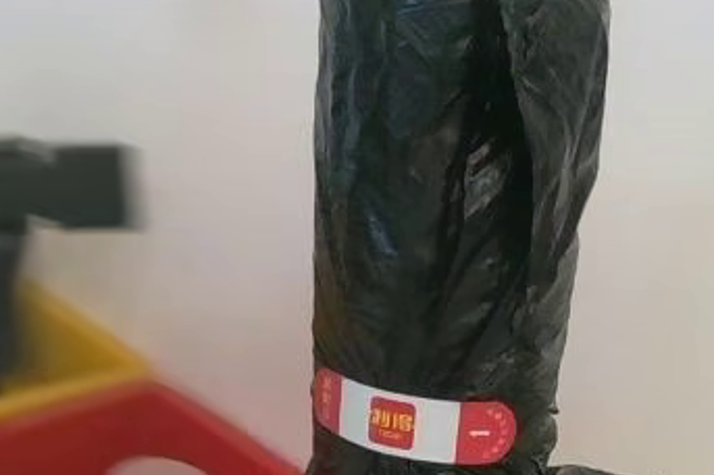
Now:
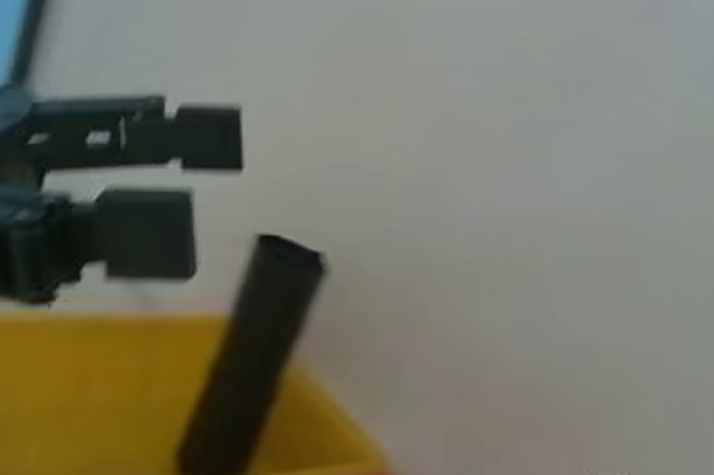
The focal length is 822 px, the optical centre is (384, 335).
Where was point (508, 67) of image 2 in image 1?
out of view
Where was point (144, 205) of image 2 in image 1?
moved
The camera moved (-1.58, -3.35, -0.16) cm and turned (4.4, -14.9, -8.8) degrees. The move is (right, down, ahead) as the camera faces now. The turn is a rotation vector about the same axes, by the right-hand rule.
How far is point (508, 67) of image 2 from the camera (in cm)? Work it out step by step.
Match in image 1: out of view, so can't triangulate
Depth ≈ 43.9 cm
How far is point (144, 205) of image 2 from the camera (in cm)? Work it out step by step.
Match in image 1: it moved, so can't triangulate
Depth ≈ 17.5 cm
